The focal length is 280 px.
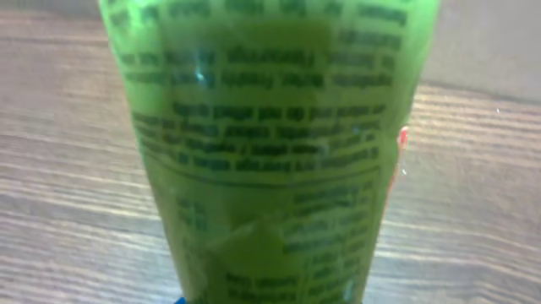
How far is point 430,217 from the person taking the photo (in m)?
0.199

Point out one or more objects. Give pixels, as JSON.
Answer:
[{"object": "green packet", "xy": [270, 160]}]

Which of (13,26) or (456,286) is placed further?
(13,26)

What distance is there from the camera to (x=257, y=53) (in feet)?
0.151

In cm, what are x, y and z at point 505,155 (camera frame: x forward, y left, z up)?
(22.5, -19.6, -0.4)

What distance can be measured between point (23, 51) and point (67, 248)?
0.177 m

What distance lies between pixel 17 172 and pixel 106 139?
0.061m

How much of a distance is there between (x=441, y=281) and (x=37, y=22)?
0.388m

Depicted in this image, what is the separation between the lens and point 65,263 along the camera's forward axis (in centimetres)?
16.9

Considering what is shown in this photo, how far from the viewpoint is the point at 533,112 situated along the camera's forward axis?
246 millimetres

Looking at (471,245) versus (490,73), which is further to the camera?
(490,73)

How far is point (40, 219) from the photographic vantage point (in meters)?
0.178

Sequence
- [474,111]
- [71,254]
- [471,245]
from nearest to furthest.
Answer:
[71,254], [471,245], [474,111]

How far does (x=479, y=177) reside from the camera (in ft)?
0.705

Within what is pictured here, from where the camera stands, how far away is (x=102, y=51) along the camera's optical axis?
9.35 inches

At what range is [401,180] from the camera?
209 mm

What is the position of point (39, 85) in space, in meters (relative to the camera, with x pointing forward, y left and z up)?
(0.220, 0.185, 0.053)

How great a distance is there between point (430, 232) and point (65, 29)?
347 mm
